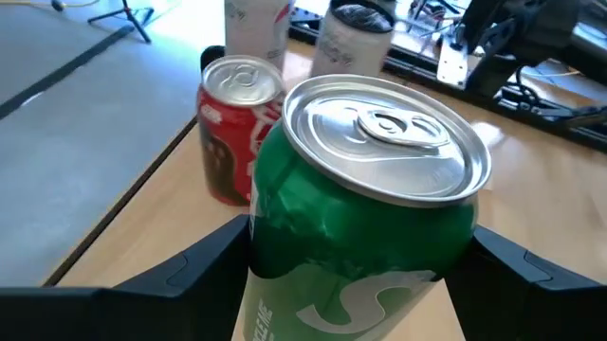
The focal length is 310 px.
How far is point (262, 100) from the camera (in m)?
0.202
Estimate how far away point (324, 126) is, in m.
0.077
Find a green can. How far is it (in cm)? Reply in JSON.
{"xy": [374, 165], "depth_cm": 7.1}
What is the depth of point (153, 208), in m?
0.271
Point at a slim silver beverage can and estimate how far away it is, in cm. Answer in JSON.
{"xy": [258, 18], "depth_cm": 24.7}
